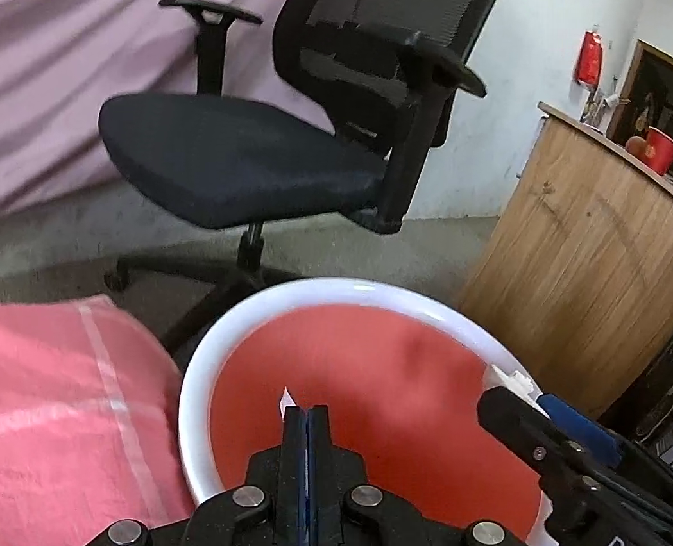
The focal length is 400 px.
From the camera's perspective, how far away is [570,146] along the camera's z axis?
22.62 inches

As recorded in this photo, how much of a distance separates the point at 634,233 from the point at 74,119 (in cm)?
109.2

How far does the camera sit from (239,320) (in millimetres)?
269

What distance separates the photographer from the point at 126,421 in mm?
166

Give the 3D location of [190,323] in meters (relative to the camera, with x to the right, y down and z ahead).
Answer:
(-0.294, 0.098, 0.752)

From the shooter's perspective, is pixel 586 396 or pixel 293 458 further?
pixel 586 396

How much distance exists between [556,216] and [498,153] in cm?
156.9

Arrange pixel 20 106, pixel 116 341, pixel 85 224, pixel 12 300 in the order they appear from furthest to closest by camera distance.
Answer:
pixel 85 224 > pixel 12 300 > pixel 20 106 > pixel 116 341

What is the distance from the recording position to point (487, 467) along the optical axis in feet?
0.938

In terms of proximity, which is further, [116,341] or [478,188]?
[478,188]

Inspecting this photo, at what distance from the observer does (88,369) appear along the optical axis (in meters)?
0.184

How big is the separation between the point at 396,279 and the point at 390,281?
0.140ft

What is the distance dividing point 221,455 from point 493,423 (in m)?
0.143

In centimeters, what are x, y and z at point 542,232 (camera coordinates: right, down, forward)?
(37.3, -8.2, 64.4)

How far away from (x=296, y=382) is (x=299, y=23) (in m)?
0.763

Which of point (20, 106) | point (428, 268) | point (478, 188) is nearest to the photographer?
point (20, 106)

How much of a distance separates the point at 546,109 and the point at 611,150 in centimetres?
13.6

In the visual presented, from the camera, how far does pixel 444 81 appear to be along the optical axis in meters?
0.429

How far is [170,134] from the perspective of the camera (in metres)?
0.482

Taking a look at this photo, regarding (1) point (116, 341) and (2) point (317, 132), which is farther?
(2) point (317, 132)

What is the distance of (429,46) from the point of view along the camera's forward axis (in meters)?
0.329

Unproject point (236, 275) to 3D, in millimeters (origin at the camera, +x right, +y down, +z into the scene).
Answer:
(-201, 4, 778)

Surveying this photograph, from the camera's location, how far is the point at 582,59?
76.57 inches
